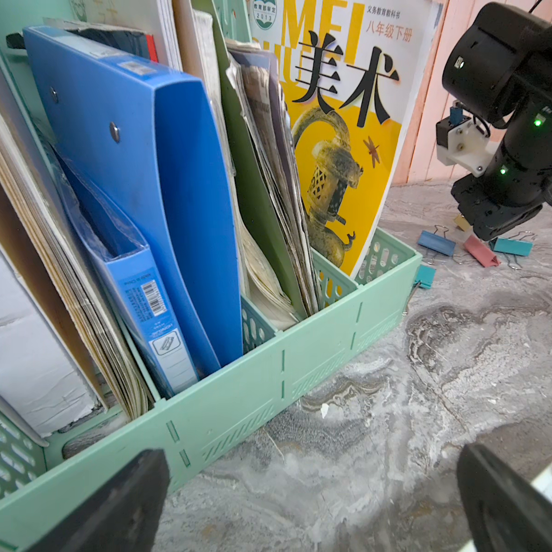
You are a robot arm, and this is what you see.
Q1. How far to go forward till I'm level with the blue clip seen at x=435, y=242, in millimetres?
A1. About 359 mm, forward only.

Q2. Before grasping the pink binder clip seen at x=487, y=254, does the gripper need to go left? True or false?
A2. False

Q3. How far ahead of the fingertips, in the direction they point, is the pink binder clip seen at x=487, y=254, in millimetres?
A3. Close to 340 mm.

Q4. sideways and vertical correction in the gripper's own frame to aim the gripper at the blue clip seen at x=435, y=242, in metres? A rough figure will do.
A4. To center the blue clip seen at x=435, y=242 on the tool axis, the gripper moves 0.18 m to the right and 0.07 m down.

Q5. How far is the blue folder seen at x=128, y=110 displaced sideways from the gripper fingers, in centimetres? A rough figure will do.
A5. About 7 cm to the left.

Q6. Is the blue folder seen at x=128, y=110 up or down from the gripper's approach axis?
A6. To aim directly at the blue folder seen at x=128, y=110, the end effector must shift, in its own frame, up.

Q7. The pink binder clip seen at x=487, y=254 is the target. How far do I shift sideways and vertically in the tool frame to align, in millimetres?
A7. It's 245 mm to the right and 74 mm down in the gripper's frame.

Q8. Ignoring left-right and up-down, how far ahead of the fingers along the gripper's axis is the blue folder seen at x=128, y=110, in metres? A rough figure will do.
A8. 0.07 m forward.

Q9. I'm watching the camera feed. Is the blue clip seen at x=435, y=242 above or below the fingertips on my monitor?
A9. In the shot, the blue clip seen at x=435, y=242 is above the fingertips.

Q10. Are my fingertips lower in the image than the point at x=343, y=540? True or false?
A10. False.

